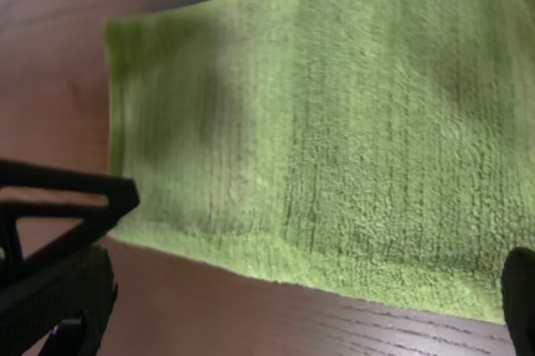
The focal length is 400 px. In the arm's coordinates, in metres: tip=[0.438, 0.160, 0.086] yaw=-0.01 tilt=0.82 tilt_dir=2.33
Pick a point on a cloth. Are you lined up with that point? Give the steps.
Cloth: at (345, 139)
Going straight down, the gripper lands at: (430, 238)
Gap right in the picture ≈ -0.040 m
Gap up in the picture ≈ 0.043 m
Picture right, in the arm's axes = (cos(yaw), sin(yaw)) = (cos(-0.01), sin(-0.01)) = (1.000, -0.010)
Picture up, in the arm's axes = (-sin(yaw), cos(yaw)) = (0.010, 1.000)
Move = gap right · picture right + gap up · picture up = -0.040 · (1.000, -0.010) + 0.043 · (0.010, 1.000) = (-0.040, 0.043) m
Goal = tip + move = (0.438, 0.160) + (-0.040, 0.043) = (0.398, 0.203) m
Distance to move = √((-0.040)² + 0.043²) = 0.059 m
Lined up (within 0.02 m)? 0.059 ≥ 0.02, so no
